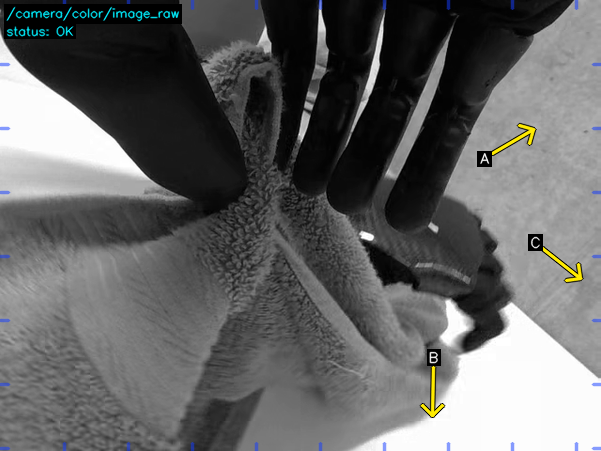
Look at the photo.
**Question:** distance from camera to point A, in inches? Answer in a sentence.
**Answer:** The camera sees point A at a depth of 27.7 inches.

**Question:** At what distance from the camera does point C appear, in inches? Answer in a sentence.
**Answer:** Point C is at a depth of 24.7 inches.

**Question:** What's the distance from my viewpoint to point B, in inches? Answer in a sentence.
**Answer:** Seen from the camera, point B lies at a depth of 13.9 inches.

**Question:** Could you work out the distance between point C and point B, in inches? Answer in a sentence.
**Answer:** The straight-line distance between point C and point B is 18.0 inches.

